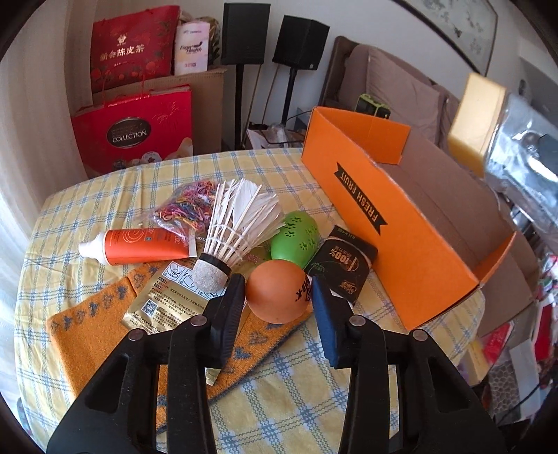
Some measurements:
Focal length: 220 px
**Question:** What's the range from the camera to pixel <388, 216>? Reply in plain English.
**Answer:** Estimated at 0.176 m.

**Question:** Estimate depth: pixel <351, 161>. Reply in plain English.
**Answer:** Close to 0.212 m.

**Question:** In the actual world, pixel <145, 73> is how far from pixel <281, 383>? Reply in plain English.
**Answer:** Somewhere around 0.630 m.

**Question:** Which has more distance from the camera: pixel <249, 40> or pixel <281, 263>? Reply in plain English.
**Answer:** I'd go with pixel <249, 40>.

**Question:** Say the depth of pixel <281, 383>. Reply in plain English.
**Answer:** I'd say 0.126 m.

